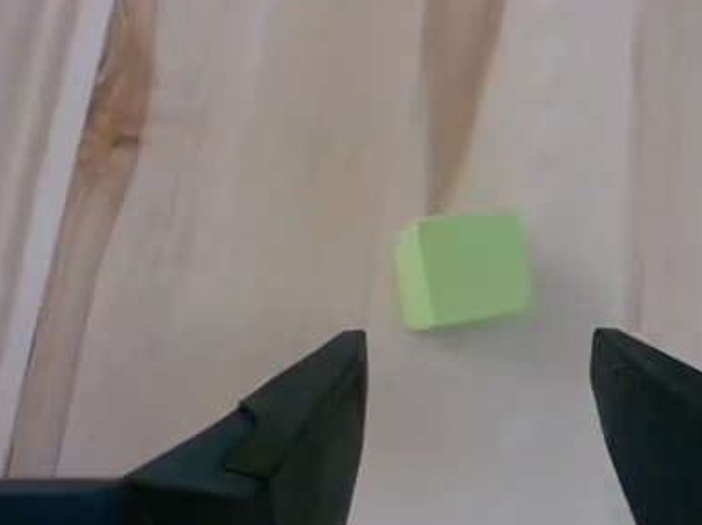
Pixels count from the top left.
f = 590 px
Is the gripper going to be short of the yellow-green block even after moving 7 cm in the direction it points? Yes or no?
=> No.
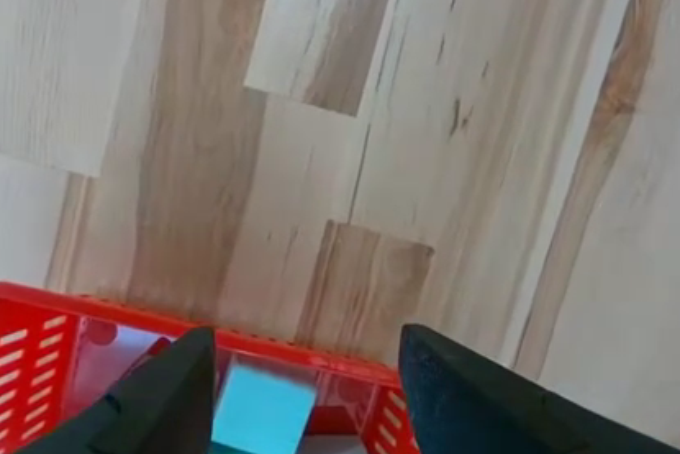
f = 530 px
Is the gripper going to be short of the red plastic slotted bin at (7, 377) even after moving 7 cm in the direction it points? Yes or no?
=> No.
